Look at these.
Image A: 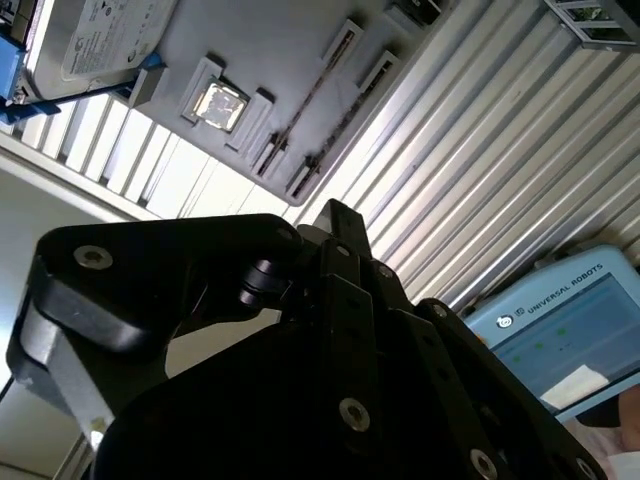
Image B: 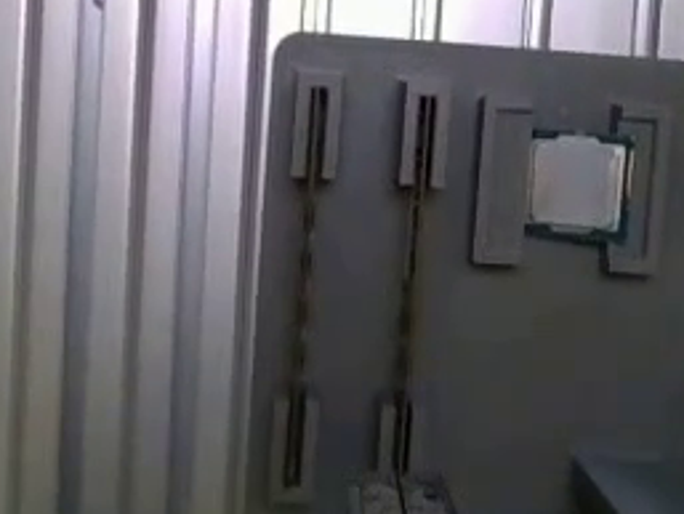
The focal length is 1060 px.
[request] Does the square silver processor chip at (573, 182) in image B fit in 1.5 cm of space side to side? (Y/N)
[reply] N
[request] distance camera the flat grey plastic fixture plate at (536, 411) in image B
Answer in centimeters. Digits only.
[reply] 37.3
